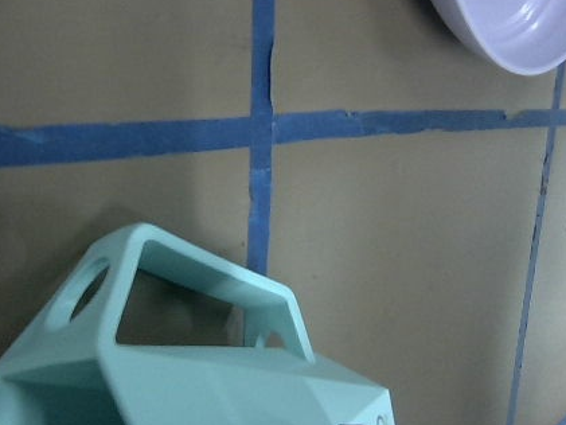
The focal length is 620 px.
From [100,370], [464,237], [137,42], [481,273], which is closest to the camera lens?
[100,370]

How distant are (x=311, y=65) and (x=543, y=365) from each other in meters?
0.33

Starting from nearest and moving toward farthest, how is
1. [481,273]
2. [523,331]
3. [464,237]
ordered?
[464,237]
[481,273]
[523,331]

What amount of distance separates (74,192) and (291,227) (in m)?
0.09

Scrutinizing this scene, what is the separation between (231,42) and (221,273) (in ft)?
0.23

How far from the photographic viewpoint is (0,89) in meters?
0.14

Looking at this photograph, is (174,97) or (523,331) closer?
(174,97)

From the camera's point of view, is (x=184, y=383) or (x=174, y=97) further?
(x=174, y=97)

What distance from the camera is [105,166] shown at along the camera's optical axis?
166 mm

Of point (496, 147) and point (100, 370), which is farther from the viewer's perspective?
point (496, 147)

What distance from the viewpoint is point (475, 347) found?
14.18 inches

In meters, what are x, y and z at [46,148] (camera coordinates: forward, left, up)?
(0.153, 0.059, 0.016)

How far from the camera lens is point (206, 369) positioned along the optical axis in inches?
5.76

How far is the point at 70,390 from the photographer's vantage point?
15.7cm

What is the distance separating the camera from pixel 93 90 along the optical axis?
160mm

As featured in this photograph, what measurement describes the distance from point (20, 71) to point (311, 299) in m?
0.14

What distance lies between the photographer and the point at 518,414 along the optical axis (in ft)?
1.41

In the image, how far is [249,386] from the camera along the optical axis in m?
0.15

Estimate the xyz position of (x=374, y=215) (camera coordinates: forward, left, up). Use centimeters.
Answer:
(26.4, -3.8, -0.2)

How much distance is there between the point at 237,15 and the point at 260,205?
6.1 centimetres

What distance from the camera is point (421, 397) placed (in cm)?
32.4

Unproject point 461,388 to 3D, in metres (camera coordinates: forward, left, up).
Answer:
(0.357, -0.100, -0.099)
